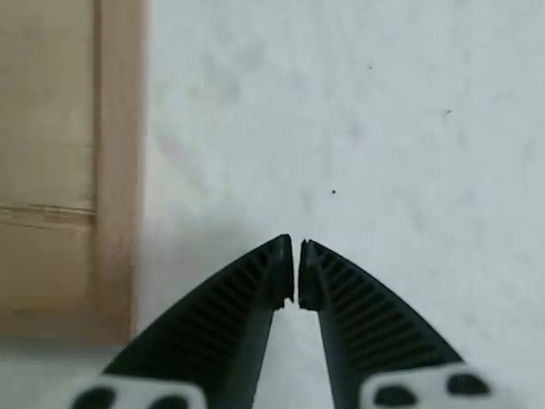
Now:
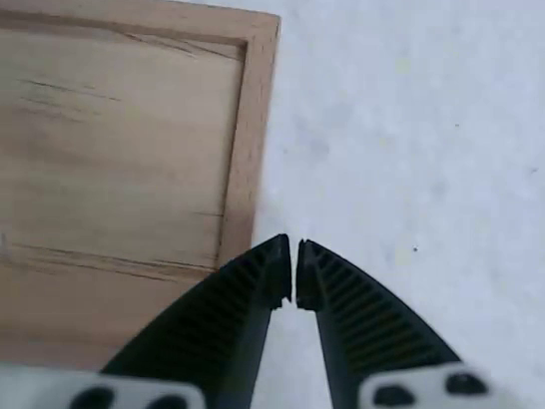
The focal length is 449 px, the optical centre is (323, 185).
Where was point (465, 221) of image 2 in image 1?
[382, 164]
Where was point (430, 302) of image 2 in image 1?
[350, 248]
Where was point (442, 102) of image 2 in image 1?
[354, 46]
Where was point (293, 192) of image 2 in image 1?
[202, 133]
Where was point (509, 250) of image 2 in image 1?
[427, 193]
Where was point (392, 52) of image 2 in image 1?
out of view
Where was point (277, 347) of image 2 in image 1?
hidden
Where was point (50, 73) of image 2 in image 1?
out of view
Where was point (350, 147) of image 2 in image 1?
[262, 88]
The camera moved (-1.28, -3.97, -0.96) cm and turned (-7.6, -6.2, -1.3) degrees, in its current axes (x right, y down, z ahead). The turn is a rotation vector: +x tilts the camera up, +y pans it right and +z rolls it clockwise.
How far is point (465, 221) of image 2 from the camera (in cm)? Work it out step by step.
Same point in image 1: (382, 164)
Lens distortion: small
Corrected for the turn = (382, 164) rotated by (7.6, 6.2, 1.3) degrees = (435, 104)
Disparity in y = 104 - 221 = -117 px
Pixels from centre = 104 - 185 = -81 px
Depth = (focal length * move down - pixels from centre * move ahead) / disparity = (449 * (-3.97) - (-81) * (-0.96)) / (-117) = (-1782.53 - 77.76) / (-117) = -1860.29 / (-117) = 15.9 cm
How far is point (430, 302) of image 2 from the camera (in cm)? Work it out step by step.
Same point in image 1: (350, 248)
Lens distortion: small
Corrected for the turn = (350, 248) rotated by (7.6, 6.2, 1.3) degrees = (398, 190)
Disparity in y = 190 - 302 = -112 px
Pixels from centre = 190 - 185 = 5 px
Depth = (focal length * move down - pixels from centre * move ahead) / disparity = (449 * (-3.97) - 5 * (-0.96)) / (-112) = (-1782.53 - (-4.8)) / (-112) = -1777.73 / (-112) = 15.9 cm
